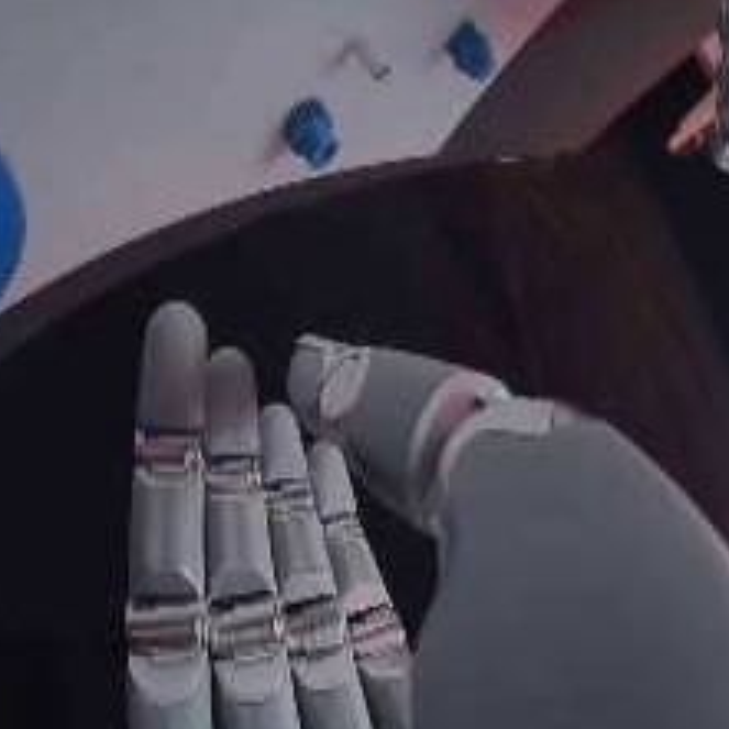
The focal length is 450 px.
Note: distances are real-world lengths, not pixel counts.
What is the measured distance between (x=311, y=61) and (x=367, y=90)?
50 millimetres

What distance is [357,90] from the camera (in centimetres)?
21.7

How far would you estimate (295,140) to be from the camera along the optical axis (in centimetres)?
20.2

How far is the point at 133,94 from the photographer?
0.429 ft

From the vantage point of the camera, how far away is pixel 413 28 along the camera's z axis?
0.20 metres

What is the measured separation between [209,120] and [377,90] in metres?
0.10

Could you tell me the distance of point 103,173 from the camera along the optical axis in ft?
0.48

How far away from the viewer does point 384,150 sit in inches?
11.31

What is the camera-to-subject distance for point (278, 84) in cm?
17.7

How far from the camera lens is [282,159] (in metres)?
0.22

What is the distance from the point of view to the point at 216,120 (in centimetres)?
17.0

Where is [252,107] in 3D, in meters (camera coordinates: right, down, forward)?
(-0.047, -0.085, 0.178)

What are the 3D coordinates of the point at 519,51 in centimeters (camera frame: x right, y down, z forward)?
(9.3, -17.7, 27.6)

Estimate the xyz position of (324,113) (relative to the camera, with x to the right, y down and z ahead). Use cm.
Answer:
(-2.1, -9.3, 20.3)
